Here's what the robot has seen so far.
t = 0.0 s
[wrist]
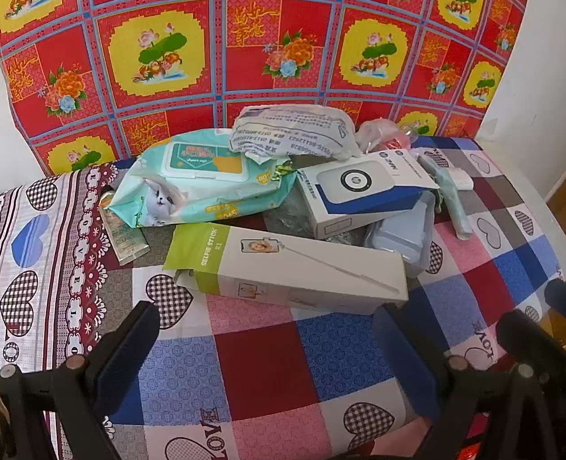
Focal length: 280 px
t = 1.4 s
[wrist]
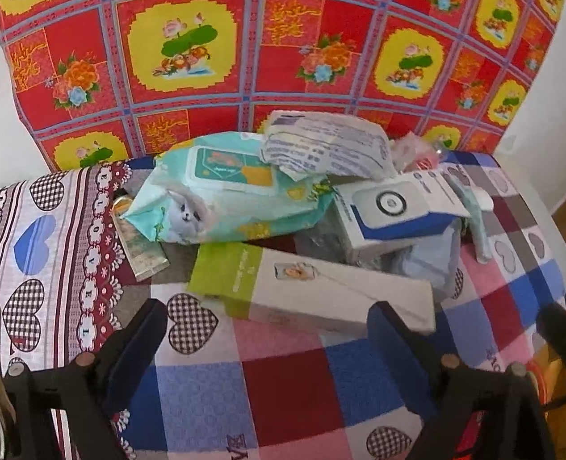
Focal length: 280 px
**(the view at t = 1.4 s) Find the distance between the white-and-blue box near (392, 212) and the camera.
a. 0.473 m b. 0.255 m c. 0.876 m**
b

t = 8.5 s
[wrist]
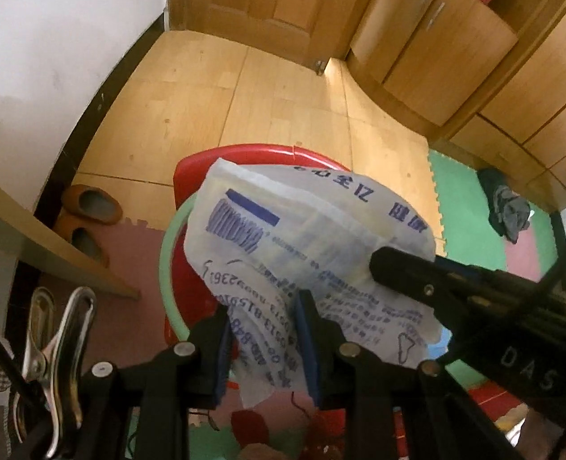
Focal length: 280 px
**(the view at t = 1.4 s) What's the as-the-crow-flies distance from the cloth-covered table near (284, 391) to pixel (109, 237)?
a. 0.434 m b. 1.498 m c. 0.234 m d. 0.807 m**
c

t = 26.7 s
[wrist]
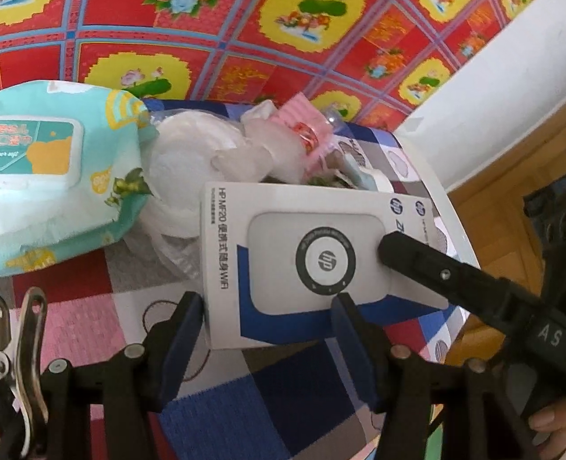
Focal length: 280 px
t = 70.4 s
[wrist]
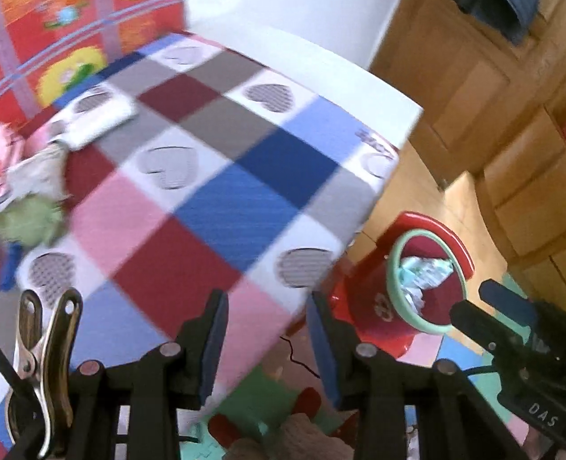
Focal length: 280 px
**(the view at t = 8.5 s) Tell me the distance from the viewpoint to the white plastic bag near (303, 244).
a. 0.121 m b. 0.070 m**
a

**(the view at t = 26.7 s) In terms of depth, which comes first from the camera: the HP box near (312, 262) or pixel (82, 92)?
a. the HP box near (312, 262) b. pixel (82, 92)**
a

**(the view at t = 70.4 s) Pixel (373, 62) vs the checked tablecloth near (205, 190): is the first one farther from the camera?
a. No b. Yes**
b

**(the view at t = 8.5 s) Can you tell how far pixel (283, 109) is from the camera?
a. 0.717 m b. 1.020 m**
b

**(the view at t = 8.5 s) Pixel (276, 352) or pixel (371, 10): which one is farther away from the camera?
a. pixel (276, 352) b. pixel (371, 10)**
b

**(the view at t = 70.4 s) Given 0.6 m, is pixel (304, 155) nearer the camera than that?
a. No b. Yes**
b

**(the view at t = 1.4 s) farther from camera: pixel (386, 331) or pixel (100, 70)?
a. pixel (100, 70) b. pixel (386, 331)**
a

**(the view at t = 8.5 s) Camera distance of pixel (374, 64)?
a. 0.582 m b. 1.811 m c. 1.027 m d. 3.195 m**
c

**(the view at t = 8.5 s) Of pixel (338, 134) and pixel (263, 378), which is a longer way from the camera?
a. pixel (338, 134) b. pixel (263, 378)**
a

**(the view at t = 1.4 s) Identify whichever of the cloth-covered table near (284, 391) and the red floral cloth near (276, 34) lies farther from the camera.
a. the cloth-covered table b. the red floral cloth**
b

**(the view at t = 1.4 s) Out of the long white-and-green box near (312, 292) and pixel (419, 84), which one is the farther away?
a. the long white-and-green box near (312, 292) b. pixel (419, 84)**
b

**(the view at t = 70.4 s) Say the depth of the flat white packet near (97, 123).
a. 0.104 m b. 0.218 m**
b

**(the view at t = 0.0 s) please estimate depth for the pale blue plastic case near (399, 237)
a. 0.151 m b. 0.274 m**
b

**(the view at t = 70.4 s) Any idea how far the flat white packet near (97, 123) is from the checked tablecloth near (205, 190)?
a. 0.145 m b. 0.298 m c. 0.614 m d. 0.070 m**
a

